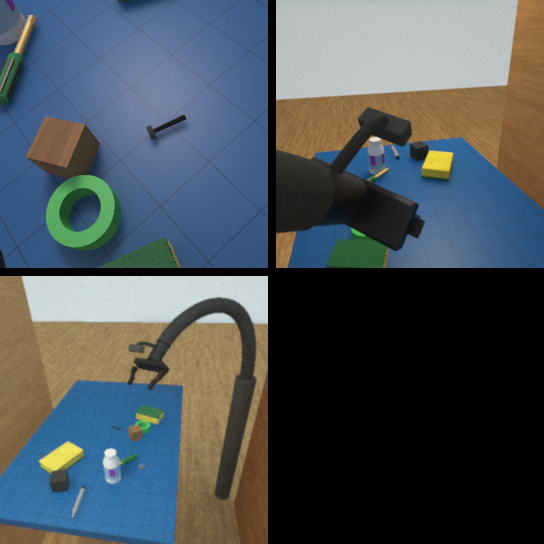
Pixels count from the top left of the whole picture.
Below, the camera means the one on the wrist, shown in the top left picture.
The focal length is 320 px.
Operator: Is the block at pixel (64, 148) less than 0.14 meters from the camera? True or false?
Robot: false
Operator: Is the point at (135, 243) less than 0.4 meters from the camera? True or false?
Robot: true
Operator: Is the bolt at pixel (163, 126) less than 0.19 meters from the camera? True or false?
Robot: false
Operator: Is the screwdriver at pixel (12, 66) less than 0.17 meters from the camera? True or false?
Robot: false
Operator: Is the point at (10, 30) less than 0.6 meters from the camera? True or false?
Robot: true
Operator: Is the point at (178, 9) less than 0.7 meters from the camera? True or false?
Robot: true
